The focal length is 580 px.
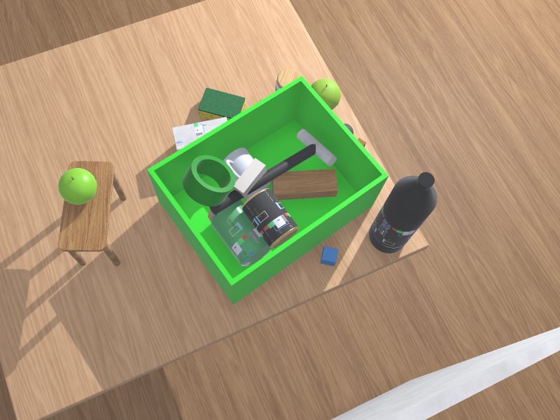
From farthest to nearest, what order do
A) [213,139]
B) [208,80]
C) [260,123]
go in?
[208,80] > [260,123] > [213,139]

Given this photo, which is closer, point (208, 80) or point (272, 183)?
point (272, 183)

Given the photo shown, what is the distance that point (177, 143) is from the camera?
1.32m

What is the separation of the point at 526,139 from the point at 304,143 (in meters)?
1.29

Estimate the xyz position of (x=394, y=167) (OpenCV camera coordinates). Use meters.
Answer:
(0.432, -0.160, 2.195)

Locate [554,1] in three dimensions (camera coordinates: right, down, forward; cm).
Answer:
(119.8, -90.8, 253.4)

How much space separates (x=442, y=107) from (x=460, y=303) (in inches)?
30.94

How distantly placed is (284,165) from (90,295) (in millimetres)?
509

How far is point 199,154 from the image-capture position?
1.26m

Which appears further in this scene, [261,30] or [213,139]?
[261,30]

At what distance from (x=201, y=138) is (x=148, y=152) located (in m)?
0.23

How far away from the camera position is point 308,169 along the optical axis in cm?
139.4

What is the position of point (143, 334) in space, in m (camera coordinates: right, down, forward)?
(-0.290, 0.265, 1.233)

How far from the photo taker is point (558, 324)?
200.7 cm

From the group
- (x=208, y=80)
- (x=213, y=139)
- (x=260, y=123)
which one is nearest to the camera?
(x=213, y=139)

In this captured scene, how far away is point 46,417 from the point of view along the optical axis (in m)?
1.18

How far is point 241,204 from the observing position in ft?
4.17

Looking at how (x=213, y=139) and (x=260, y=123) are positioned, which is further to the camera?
(x=260, y=123)

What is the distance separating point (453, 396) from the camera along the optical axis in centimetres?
81.7

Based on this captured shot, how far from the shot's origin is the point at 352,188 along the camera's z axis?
1382mm

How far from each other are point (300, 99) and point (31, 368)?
821 mm

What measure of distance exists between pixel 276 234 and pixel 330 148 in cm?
29.0

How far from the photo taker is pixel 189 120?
1.43 meters
